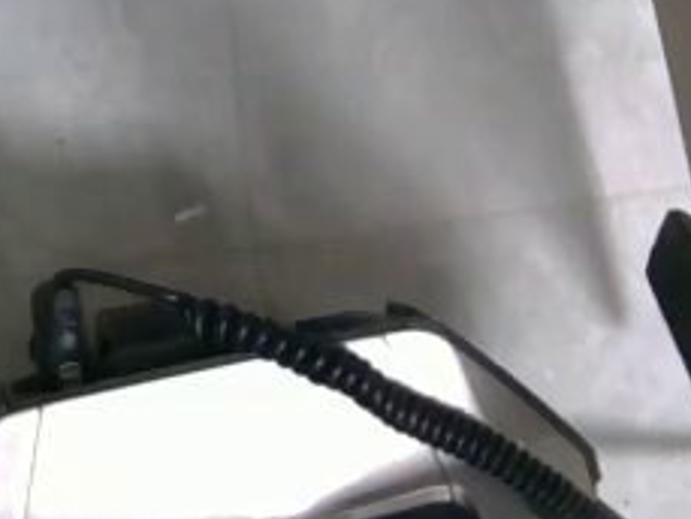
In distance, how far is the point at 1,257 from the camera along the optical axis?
65.6 centimetres

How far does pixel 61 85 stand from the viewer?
663 mm

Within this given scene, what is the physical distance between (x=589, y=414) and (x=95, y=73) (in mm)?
523

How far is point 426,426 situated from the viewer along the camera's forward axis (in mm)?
509

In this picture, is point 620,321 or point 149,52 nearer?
point 149,52

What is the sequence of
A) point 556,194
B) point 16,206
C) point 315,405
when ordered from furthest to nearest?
point 556,194 → point 16,206 → point 315,405

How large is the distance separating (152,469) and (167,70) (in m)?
0.33

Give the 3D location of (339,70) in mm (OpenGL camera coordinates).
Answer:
(-7, 143, -754)

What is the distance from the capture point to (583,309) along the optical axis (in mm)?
882

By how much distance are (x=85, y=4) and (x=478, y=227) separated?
359 millimetres

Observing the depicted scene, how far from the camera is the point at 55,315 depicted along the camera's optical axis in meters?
0.48

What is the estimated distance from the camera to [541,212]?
2.790ft

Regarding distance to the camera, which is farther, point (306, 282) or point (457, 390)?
point (306, 282)

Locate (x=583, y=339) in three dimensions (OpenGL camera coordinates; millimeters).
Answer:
(204, -70, -886)

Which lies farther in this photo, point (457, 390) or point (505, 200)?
point (505, 200)

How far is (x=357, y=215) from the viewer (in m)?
0.78

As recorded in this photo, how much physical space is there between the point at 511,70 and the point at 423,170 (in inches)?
4.37

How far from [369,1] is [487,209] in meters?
0.20

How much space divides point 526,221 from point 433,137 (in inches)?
4.50

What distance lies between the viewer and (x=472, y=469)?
21.12 inches

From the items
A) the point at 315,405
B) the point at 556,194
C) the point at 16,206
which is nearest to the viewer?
the point at 315,405

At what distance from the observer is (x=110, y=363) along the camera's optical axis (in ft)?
1.57

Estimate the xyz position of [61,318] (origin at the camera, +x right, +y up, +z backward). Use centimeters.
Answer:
(-14.2, -2.9, -47.7)
